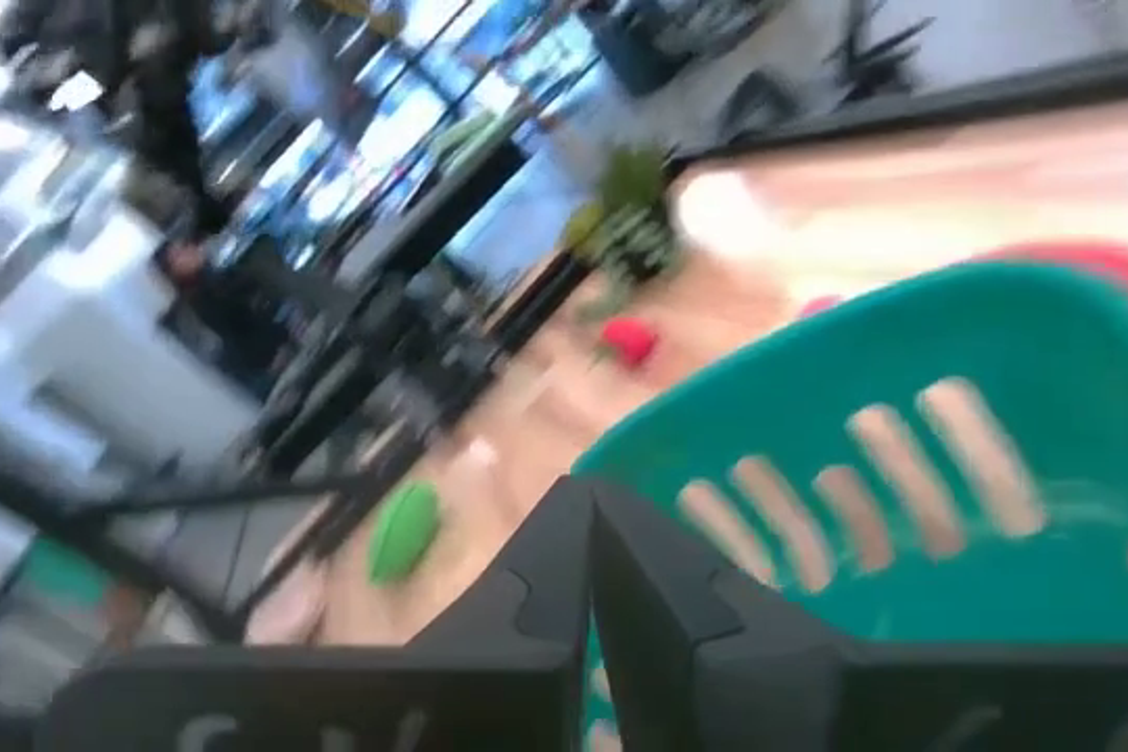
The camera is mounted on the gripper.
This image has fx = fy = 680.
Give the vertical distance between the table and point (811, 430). Its height is 7.0 centimetres.
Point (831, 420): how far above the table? Its height is 7.0 centimetres.
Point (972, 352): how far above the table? It's 7.8 centimetres up.
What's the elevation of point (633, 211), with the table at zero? It's 6.2 centimetres up.
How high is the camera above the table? It's 25.1 centimetres up.
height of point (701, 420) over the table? It's 9.9 centimetres up.
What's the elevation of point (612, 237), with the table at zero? It's 5.6 centimetres up.
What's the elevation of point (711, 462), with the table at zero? It's 8.0 centimetres up.
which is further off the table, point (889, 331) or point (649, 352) It's point (889, 331).
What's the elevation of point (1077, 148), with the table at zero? It's 0.0 centimetres up.
